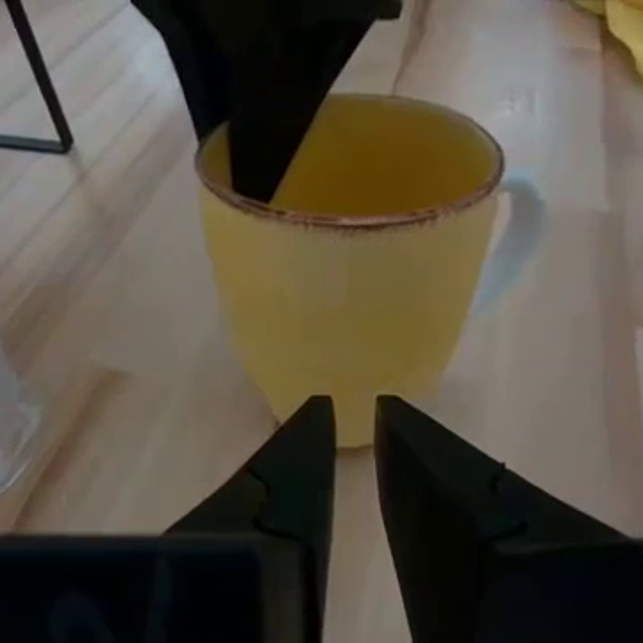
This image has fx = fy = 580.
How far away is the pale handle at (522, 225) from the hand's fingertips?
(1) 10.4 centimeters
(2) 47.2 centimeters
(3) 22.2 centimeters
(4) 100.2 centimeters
(3)
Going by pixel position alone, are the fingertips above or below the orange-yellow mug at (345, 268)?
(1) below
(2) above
(1)
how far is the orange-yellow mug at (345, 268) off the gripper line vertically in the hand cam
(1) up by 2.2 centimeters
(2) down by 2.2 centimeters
(1)
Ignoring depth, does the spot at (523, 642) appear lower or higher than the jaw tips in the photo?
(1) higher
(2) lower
(2)
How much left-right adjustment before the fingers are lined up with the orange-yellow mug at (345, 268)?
Left by 0.1 centimeters.
